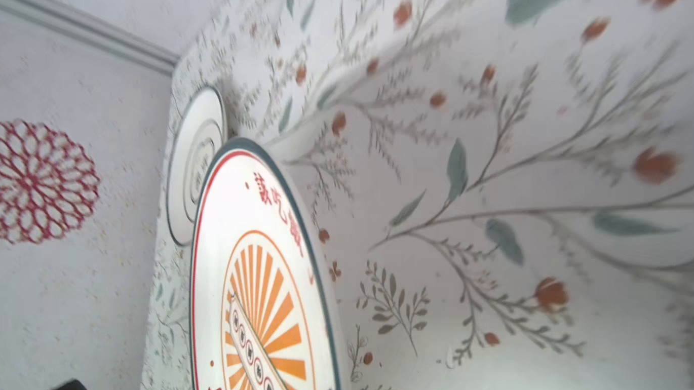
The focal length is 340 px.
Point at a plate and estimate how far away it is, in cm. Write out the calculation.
Location: (201, 131)
Edges: (169, 229), (216, 89)
Apparent size = √((216 - 169)² + (229 - 89)²) = 148 px
True size ≈ 17.8 cm
Depth = focal length · true size / apparent size = 340 · 17.8 / 148 = 40.9 cm
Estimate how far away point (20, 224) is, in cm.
49.5
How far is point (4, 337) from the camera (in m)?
0.475
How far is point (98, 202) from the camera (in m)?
0.561
